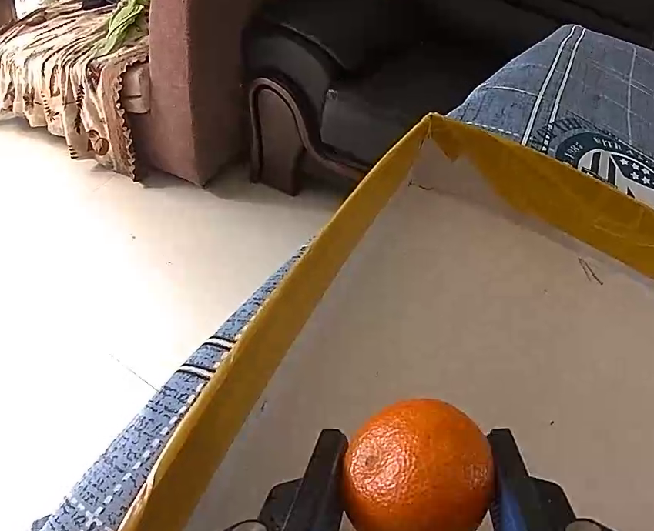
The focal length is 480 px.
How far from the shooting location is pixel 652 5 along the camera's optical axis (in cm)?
98.6

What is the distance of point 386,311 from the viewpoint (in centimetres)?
18.5

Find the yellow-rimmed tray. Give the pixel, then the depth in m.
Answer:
(581, 186), 0.205 m

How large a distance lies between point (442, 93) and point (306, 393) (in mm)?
1124

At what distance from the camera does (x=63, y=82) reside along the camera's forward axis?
137.0 cm

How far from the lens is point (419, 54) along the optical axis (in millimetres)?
1275

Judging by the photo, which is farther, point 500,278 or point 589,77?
point 589,77

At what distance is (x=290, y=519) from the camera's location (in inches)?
3.19

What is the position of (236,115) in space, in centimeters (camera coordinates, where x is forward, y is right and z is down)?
(132.6, -27.4, -43.7)

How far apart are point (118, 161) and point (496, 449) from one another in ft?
5.227

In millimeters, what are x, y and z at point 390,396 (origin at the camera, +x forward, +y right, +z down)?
(162, 22, 46)

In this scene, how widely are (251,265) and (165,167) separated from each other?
1.562 ft

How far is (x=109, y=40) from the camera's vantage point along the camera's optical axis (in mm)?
1334

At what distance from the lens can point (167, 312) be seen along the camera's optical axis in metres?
1.147

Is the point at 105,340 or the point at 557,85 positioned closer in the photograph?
the point at 557,85

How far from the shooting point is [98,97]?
1.307 meters

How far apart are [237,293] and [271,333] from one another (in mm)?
1064
